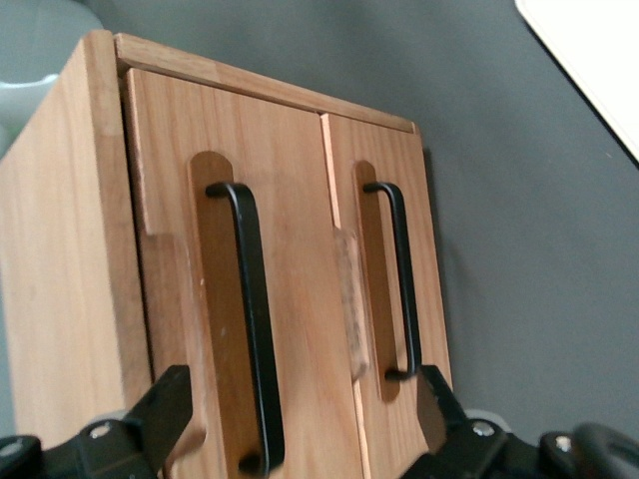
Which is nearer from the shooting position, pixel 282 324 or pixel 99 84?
pixel 99 84

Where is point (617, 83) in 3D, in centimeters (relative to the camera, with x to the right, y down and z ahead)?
(23.6, -12.6, 30.7)

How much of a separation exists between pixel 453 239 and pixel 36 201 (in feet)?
1.233

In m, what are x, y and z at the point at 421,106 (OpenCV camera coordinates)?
(0.109, -0.149, 0.426)

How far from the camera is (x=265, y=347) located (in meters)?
0.213

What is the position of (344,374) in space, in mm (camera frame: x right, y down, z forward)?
(16, 105, 299)

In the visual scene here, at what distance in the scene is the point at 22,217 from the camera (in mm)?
308

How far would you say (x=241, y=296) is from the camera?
231mm

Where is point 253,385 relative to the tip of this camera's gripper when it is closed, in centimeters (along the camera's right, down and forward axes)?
(-2.9, 2.7, 5.6)

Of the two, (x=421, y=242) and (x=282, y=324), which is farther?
(x=421, y=242)

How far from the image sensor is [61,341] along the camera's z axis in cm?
25.8

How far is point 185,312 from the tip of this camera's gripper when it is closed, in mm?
93

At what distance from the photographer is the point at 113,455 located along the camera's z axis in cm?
8.8

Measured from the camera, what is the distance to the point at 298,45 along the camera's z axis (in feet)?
1.779

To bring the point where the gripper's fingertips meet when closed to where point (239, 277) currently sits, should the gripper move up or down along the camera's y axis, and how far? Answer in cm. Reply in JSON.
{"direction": "up", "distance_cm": 3.0}

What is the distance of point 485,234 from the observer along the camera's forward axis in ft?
1.284

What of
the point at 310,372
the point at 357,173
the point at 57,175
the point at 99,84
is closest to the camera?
the point at 99,84

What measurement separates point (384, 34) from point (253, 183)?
0.304 metres

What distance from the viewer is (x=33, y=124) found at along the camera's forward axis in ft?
0.884

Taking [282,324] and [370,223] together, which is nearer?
[282,324]

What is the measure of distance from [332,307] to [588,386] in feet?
0.802

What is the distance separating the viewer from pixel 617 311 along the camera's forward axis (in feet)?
1.051

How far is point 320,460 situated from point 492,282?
0.240 meters

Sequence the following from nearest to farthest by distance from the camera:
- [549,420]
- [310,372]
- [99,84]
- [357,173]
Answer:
[99,84], [310,372], [357,173], [549,420]

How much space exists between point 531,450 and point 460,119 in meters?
0.364

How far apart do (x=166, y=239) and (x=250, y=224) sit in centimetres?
4.7

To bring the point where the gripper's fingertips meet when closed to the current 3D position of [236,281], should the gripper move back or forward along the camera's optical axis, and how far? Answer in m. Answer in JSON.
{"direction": "forward", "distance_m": 0.076}
